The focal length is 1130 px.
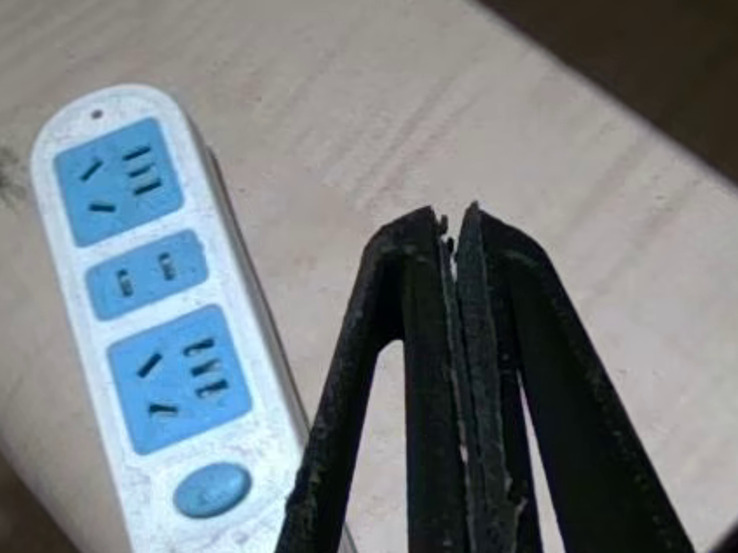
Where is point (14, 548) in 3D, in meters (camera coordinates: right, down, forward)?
(-0.348, 0.268, 1.095)

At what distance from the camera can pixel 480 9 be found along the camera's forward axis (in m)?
0.367

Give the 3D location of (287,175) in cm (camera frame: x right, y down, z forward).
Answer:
(-2.6, -3.2, 35.2)

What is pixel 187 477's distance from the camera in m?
0.284

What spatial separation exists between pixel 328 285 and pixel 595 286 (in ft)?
0.251

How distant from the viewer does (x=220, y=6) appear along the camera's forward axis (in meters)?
0.391

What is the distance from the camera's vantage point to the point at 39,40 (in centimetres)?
40.0

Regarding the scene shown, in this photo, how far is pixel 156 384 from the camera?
0.977 ft

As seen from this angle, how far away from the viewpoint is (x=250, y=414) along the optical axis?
29.1cm

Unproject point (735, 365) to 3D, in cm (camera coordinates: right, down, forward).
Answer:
(9.6, 2.3, 29.6)

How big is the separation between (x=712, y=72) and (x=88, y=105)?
0.190 meters

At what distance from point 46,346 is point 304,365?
85mm

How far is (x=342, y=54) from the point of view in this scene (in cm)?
37.0

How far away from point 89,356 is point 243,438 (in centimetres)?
5.0

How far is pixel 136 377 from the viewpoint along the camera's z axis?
299 millimetres

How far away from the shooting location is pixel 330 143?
355mm
